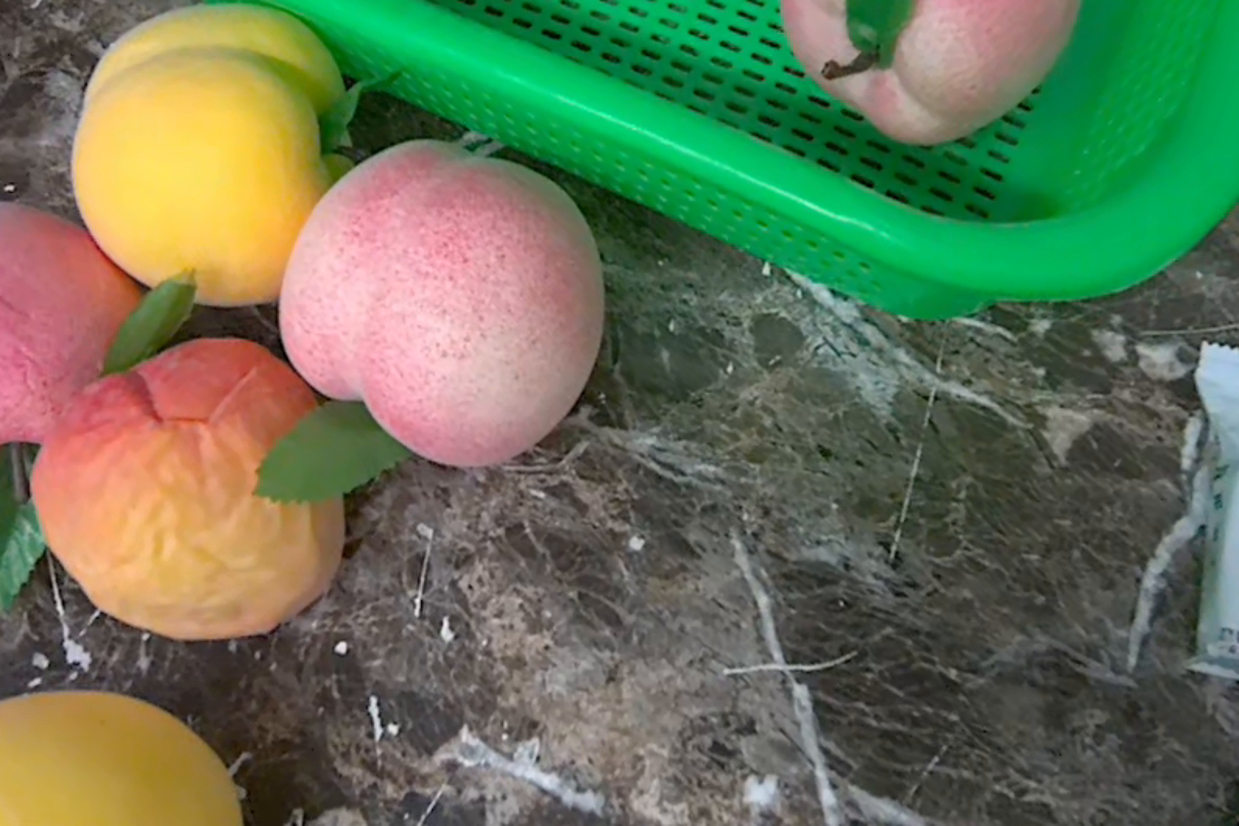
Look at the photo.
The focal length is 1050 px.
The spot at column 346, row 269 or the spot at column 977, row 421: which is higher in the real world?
the spot at column 346, row 269
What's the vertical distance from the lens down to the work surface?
0.291 metres
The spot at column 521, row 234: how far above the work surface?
0.072 metres
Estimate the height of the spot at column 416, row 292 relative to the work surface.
0.076 metres
